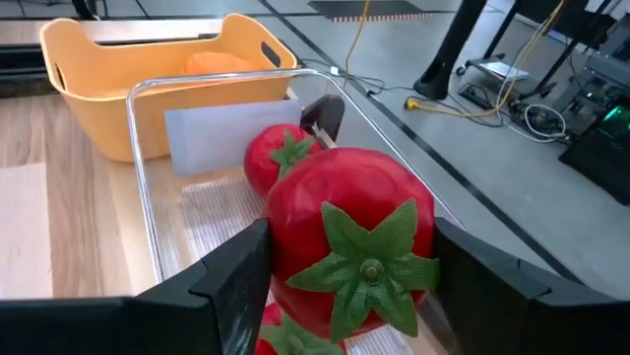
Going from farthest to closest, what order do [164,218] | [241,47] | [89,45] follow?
[241,47] > [89,45] > [164,218]

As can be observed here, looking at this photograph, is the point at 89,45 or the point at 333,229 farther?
the point at 89,45

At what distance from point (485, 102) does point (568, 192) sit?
0.903 meters

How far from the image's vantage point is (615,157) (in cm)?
185.1

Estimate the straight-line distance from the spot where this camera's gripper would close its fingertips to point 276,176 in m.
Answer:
0.147

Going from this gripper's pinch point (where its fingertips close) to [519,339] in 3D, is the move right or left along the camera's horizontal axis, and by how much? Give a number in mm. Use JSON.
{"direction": "right", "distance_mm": 29}

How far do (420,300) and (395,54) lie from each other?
2.979 metres

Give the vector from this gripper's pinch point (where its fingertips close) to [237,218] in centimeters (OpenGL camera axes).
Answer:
(-8.0, -1.5, -16.7)

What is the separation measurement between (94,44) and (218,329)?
367 millimetres

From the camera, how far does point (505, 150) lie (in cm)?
204.7

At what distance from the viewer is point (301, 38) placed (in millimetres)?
2625

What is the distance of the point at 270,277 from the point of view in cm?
9.9

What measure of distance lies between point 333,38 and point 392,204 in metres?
2.922

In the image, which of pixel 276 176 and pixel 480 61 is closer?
pixel 276 176

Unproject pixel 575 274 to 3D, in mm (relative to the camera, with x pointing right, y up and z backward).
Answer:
(1167, -431, -1436)

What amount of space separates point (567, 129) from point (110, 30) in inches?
105.62

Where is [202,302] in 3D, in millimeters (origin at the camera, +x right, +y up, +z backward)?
(-21, -22, -57)

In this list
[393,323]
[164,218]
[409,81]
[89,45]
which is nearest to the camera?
[393,323]

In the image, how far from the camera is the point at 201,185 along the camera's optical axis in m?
0.292

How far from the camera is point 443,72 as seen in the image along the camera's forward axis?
2.317 metres

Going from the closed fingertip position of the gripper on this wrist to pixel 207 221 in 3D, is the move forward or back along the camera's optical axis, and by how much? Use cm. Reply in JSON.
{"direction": "forward", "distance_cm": 16.0}

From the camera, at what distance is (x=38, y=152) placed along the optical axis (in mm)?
285

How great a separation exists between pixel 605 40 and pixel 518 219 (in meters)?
1.654

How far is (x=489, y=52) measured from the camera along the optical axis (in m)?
2.753

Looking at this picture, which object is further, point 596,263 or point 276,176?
point 596,263

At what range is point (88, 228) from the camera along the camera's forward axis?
244 millimetres

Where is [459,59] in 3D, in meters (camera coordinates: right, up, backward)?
(1.233, 1.050, -2.784)
